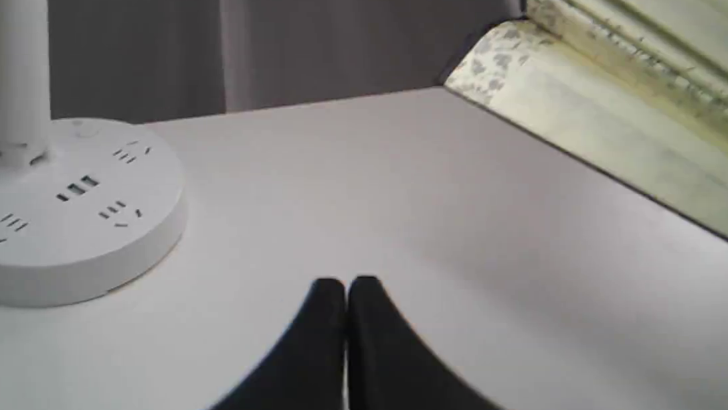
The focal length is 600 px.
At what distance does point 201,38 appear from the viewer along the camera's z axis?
1.162m

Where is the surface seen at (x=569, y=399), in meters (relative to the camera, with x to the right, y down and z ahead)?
(0.113, 0.107, 0.346)

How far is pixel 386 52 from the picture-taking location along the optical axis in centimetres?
134.7

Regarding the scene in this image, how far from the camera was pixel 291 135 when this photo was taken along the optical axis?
19.56 inches

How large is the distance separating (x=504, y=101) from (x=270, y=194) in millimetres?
215

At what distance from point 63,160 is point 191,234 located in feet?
0.315

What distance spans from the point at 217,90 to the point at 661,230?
96.6cm

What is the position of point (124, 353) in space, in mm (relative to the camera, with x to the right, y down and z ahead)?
(-127, 79, 321)

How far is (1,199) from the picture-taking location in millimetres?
353

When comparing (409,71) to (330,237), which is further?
(409,71)

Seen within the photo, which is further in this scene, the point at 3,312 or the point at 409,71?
the point at 409,71

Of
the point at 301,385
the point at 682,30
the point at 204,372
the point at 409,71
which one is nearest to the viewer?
the point at 301,385

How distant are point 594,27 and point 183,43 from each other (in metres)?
1.031

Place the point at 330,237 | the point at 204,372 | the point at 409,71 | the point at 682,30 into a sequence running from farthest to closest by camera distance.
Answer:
the point at 409,71
the point at 330,237
the point at 204,372
the point at 682,30

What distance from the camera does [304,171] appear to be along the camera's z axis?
0.460 metres

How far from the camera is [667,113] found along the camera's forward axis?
25.0cm

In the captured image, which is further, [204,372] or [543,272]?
[543,272]

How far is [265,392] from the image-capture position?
75 mm

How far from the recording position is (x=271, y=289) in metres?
0.366

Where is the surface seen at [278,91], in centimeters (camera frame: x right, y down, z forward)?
(-18.7, -24.6, 129.3)

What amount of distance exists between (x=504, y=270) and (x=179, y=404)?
0.728ft

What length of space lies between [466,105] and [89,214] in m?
0.354

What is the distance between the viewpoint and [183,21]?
1.128 meters
